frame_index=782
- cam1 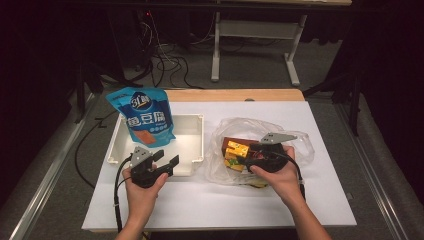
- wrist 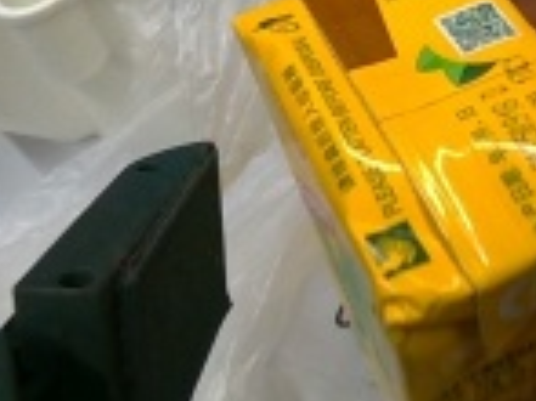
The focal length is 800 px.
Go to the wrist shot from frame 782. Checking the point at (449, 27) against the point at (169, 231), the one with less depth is the point at (169, 231).
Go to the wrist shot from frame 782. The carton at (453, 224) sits 97 mm from the camera.
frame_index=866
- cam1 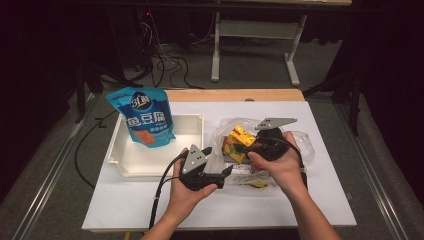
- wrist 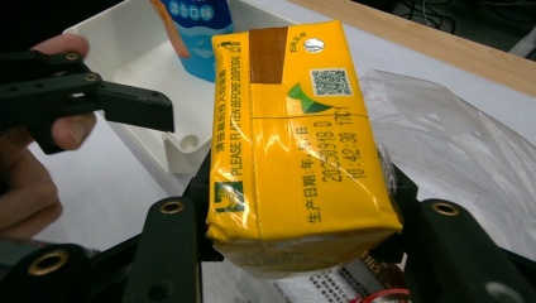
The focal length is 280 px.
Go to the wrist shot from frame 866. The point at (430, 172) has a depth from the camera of 266 mm.
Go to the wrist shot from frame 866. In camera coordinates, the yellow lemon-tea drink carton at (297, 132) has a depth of 64 mm.
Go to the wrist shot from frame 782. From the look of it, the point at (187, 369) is 88 mm from the camera.
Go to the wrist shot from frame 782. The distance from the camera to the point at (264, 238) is 195 mm.
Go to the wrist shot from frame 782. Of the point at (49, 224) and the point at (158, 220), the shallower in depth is the point at (158, 220).
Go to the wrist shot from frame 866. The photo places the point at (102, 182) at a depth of 309 mm.
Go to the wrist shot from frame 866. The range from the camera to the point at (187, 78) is 394 mm.
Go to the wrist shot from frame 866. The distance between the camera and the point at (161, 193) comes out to 292 mm.
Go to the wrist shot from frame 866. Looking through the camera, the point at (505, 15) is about 1408 mm away.
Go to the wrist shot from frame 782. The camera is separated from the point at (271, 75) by 120 mm.
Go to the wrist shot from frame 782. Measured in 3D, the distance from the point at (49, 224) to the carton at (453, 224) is 123 mm.
